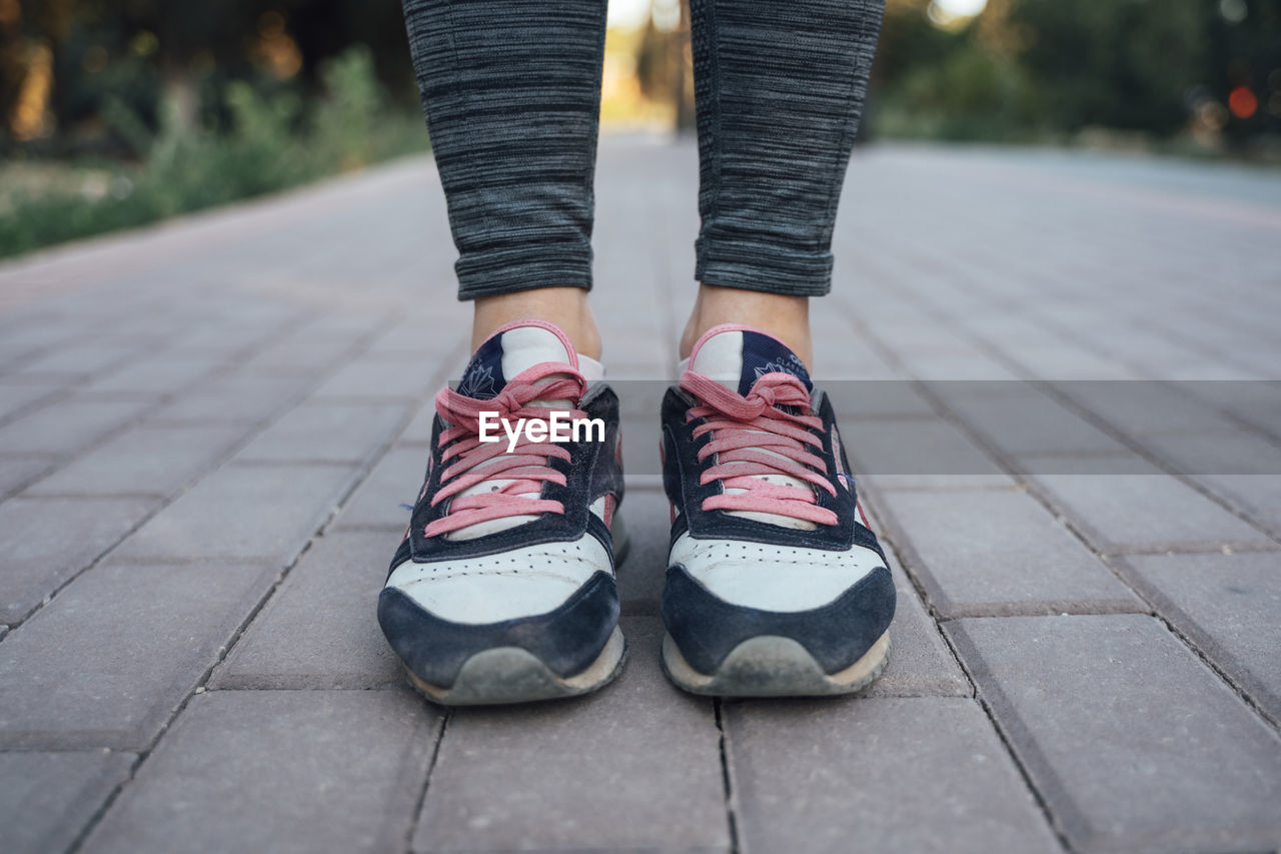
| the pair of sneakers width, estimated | 202 mm |
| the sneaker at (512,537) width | 90 mm |
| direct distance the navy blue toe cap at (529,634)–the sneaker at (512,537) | 52 mm |
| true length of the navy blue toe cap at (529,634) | 93 mm |
